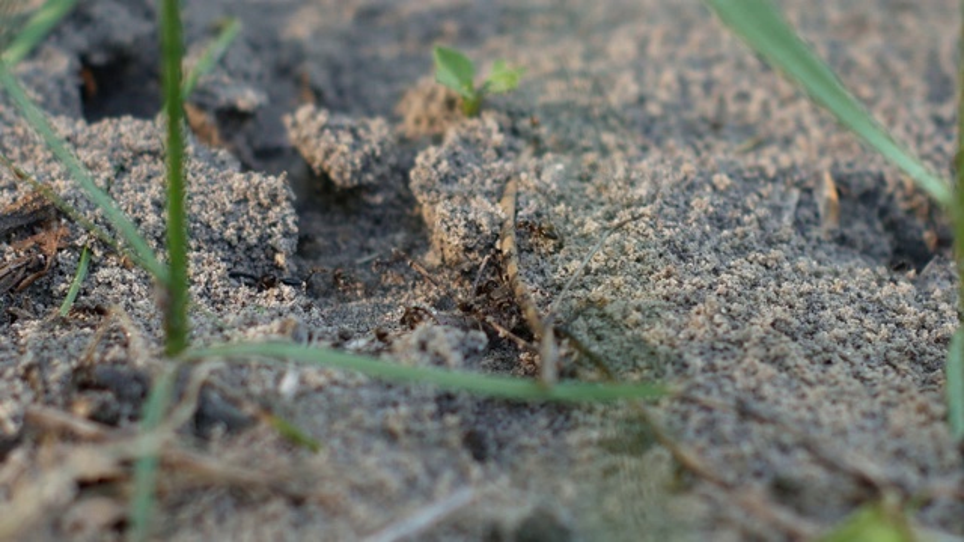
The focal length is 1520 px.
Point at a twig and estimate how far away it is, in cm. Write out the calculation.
Pixel: (523, 289)
Edge pixels: (506, 184), (552, 383)
Apparent size = sqrt((552 - 506)**2 + (383 - 184)**2) = 204 px
Real size ~ 3.0 cm
Distance = focal length * real size / apparent size = 1520 * 3.0 / 204 = 22.4 cm
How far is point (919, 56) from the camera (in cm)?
34.1
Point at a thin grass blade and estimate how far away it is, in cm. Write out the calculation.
Pixel: (431, 375)
Edge pixels: (187, 353), (661, 393)
Apparent size = sqrt((661 - 187)**2 + (393 - 353)**2) = 476 px
Real size ~ 5.9 cm
Distance = focal length * real size / apparent size = 1520 * 5.9 / 476 = 18.8 cm
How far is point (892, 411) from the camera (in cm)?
20.5
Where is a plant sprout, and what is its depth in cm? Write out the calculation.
Pixel: (466, 76)
Edge pixels: (436, 66), (514, 89)
Apparent size = sqrt((514 - 436)**2 + (89 - 66)**2) = 81 px
Real size ~ 1.5 cm
Distance = focal length * real size / apparent size = 1520 * 1.5 / 81 = 28.1 cm
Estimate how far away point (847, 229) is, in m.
0.28
